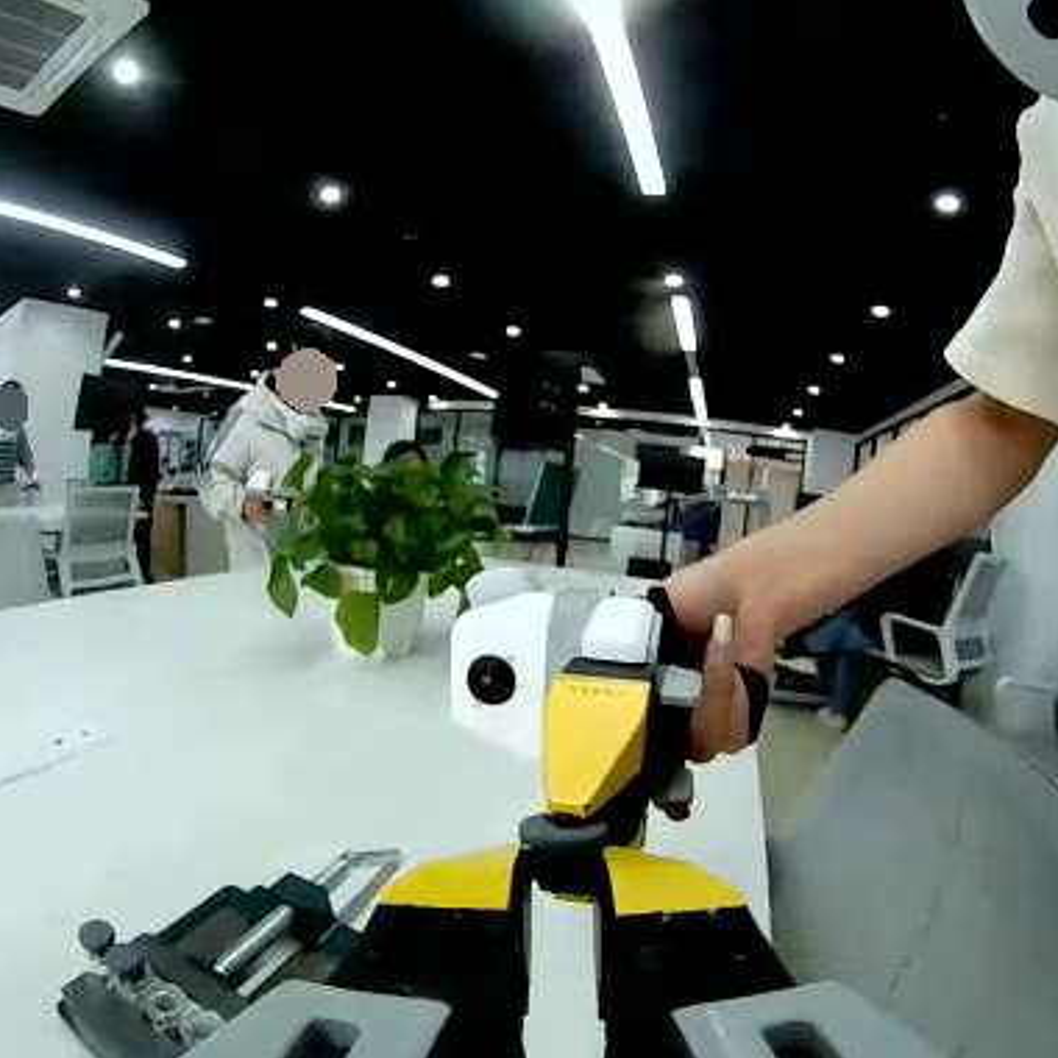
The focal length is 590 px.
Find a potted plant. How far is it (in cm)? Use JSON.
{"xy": [377, 535], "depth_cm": 74.6}
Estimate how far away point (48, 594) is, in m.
2.096
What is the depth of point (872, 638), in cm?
240.2
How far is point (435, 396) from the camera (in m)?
5.187
